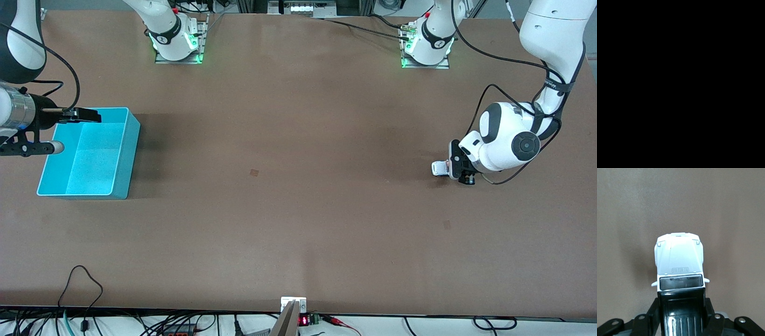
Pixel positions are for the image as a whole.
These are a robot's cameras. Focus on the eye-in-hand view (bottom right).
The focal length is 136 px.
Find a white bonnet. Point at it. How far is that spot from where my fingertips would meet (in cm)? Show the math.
Where the fingertips would meet: at (682, 304), depth: about 16.4 cm
White bonnet: at (680, 260), depth: about 13.1 cm
Ahead = object depth - fingertip depth = 13.1 - 16.4 = -3.3 cm
Right of the fingertips: about -0.1 cm
Down from the fingertips: about -5.6 cm
Total distance = sqrt(ahead^2 + right^2 + down^2) = sqrt((-3.3)^2 + (-0.1)^2 + (-5.6)^2) = 6.5 cm
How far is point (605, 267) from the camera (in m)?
0.153
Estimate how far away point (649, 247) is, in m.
0.160
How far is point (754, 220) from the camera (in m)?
0.181
